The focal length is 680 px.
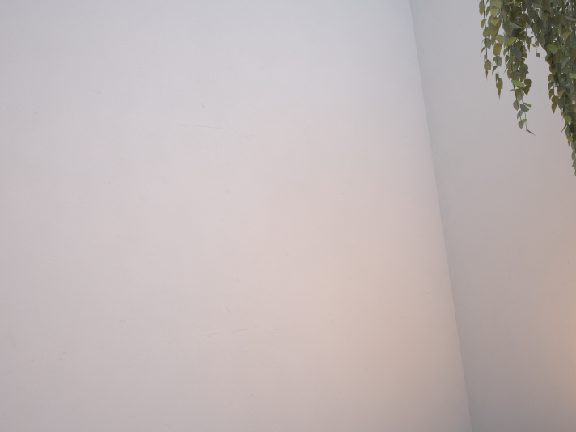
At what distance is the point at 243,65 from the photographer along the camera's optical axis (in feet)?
11.0

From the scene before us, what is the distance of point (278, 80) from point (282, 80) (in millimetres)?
23

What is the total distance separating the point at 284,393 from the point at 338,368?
0.99ft

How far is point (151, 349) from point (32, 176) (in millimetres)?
729

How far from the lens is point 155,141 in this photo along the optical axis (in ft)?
10.0

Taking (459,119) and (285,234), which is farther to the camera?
(459,119)

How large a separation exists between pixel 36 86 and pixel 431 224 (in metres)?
1.91

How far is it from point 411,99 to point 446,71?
25 centimetres

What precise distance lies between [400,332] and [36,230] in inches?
64.7

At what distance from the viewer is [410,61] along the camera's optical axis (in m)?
3.98

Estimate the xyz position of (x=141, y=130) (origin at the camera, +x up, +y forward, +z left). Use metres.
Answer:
(0.33, 3.03, 0.55)

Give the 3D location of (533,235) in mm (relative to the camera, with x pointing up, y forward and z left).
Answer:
(-80, 3257, -1191)

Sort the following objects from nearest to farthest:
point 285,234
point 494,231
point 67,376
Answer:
point 67,376, point 285,234, point 494,231

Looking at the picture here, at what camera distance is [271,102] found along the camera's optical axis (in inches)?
134

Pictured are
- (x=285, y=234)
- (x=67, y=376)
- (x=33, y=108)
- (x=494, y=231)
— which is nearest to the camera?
(x=67, y=376)

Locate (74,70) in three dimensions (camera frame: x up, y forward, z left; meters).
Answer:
(0.52, 2.96, 0.76)

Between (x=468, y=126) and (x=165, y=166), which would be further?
(x=468, y=126)

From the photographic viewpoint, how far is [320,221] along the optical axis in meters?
3.38

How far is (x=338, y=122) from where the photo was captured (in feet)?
11.7

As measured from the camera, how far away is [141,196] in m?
2.96

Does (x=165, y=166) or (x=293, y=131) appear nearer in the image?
(x=165, y=166)

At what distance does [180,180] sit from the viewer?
3.06 metres

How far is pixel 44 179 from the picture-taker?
2.80 metres
